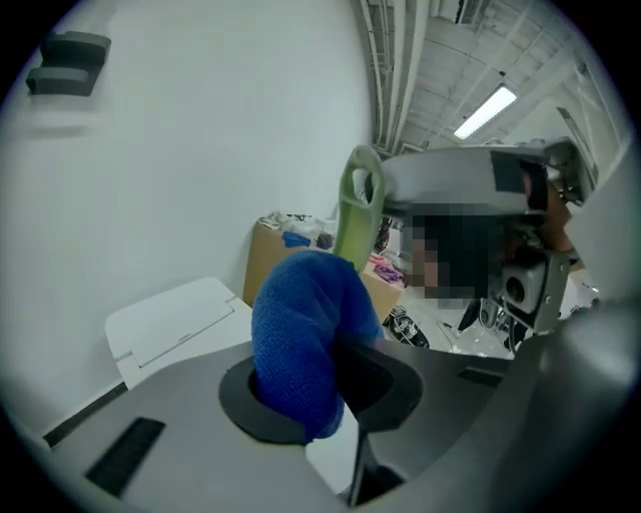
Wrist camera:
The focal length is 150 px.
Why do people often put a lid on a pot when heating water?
A lid traps heat and steam, so the water boils faster.
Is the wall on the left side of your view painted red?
No, the wall on the left is white.
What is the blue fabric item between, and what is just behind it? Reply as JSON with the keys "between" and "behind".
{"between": "the dark gripper jaws", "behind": "a light green handle with a hole"}
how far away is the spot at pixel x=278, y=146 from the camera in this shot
Approximately 62.7 cm
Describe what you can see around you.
A blue, textured fabric item is between the dark jaws of my gripper, and a light green handle with a hole in its end stands just behind it. A plain white wall and a white lidded object are on the left, with cardboard boxes of assorted items further back. Other robotic equipment is on the right, beneath a ceiling with exposed pipes and a bright light.
